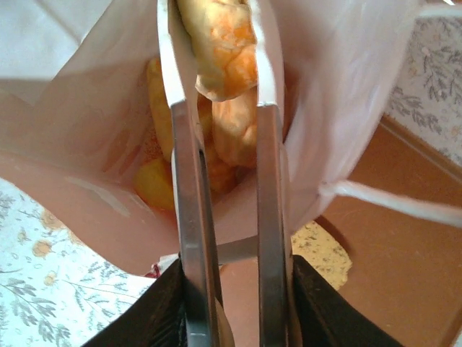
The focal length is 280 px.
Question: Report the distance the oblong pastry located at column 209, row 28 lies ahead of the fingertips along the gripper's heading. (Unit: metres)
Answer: It's 0.067 m.

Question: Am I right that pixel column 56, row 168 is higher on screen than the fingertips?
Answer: Yes.

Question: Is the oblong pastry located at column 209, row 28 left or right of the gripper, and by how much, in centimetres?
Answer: Estimate: 1.2 cm to the left.

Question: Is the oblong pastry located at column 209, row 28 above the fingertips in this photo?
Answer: Yes.

